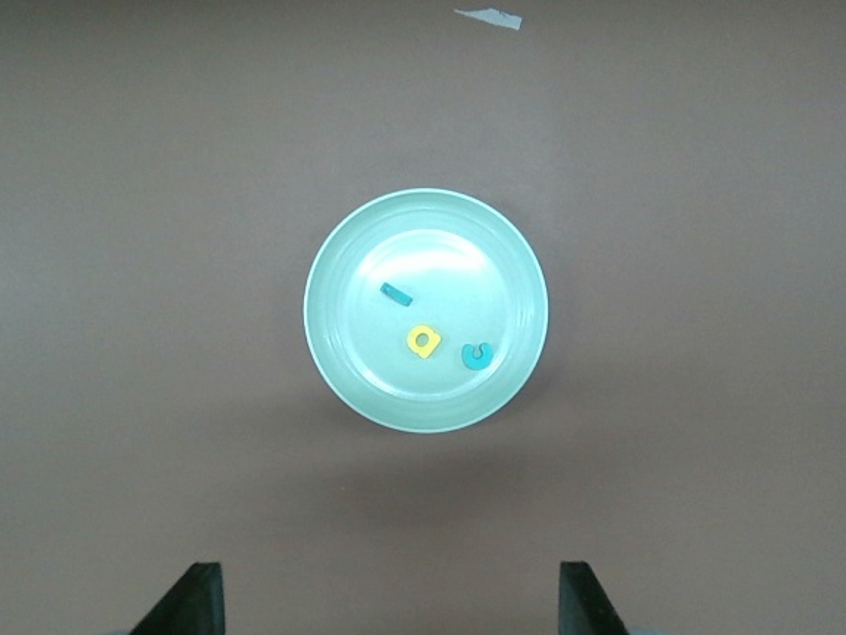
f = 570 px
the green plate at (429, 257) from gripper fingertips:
0.343 meters.
